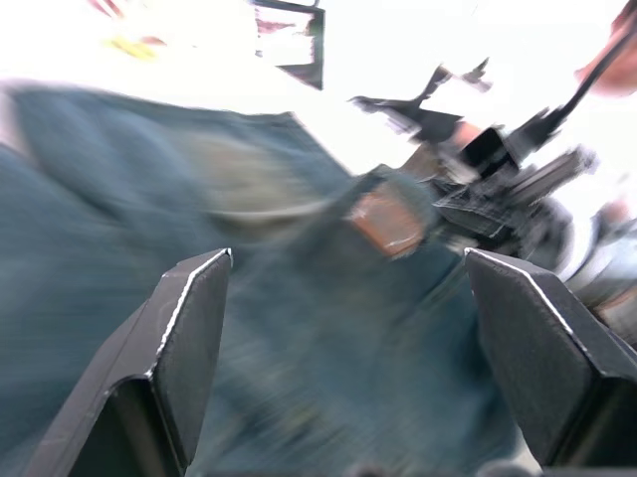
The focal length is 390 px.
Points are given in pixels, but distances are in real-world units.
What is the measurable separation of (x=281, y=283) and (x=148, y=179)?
109mm

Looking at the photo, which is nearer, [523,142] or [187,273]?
[187,273]

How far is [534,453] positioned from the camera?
0.073 m

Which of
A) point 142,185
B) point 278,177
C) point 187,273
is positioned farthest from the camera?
point 278,177

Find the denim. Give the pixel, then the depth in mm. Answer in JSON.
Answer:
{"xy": [150, 199], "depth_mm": 227}

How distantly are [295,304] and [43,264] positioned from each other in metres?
0.120

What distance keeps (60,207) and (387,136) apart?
52.1 cm

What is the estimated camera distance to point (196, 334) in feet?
0.246

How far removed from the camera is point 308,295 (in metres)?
0.222

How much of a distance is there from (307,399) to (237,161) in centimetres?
22.6

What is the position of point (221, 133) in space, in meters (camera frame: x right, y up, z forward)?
(-0.091, 0.098, 0.367)

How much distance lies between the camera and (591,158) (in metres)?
0.215

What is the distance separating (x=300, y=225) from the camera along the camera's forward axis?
27.4 cm

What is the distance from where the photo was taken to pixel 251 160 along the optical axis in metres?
0.350

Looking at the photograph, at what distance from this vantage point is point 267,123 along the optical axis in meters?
0.433

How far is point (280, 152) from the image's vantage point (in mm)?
391

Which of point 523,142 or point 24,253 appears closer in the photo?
point 24,253

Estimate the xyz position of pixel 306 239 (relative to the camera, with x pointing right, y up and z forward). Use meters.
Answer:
(-0.008, -0.001, 0.256)
